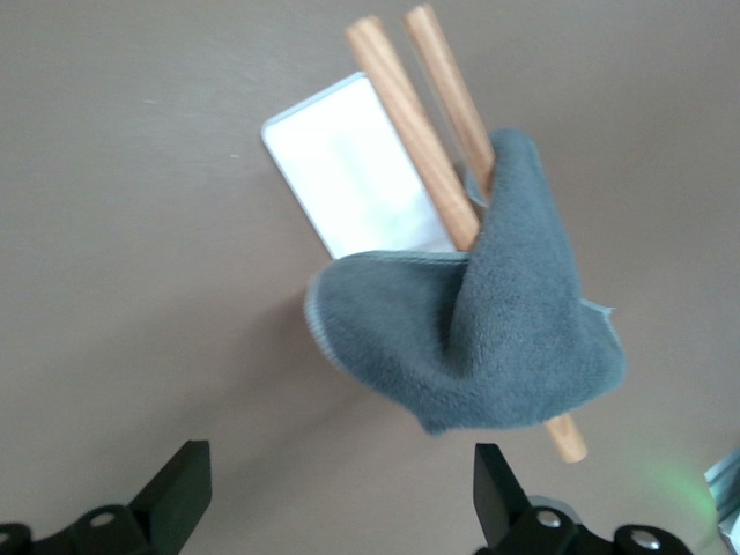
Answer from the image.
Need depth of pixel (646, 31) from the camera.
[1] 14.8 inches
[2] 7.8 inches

1

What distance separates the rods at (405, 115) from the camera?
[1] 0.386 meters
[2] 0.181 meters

2

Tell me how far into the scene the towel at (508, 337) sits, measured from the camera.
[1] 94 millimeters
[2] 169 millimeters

2

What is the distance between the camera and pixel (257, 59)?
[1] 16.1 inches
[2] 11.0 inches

2

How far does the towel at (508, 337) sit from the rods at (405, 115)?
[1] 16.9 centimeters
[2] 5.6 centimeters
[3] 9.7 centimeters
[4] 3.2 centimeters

3

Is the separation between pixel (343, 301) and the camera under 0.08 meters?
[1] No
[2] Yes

1

